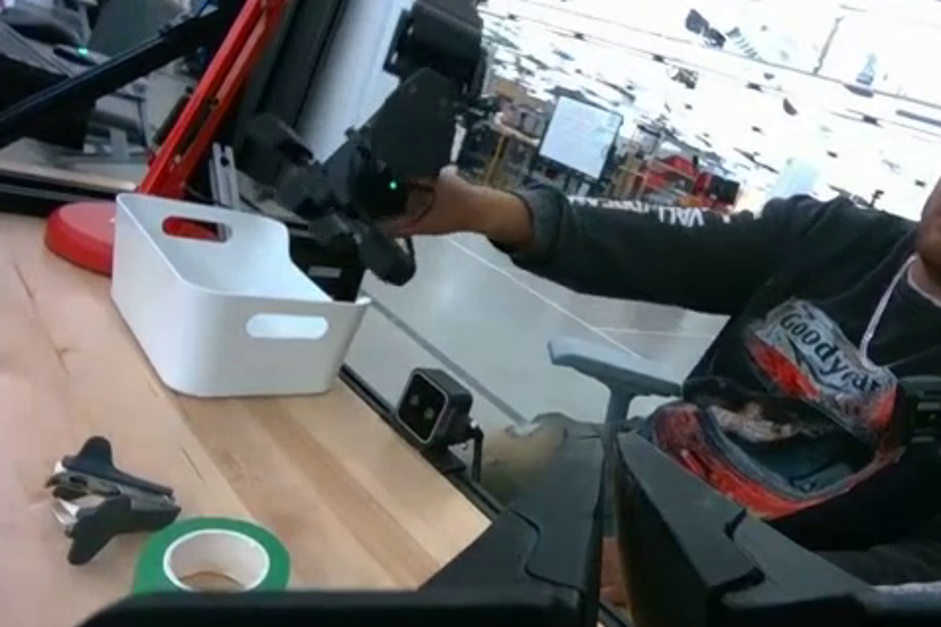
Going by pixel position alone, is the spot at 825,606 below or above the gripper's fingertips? Below.
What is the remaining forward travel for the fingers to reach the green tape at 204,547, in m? 0.149 m.
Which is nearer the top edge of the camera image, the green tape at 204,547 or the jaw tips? The jaw tips.
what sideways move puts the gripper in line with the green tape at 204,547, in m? Left 0.172 m.
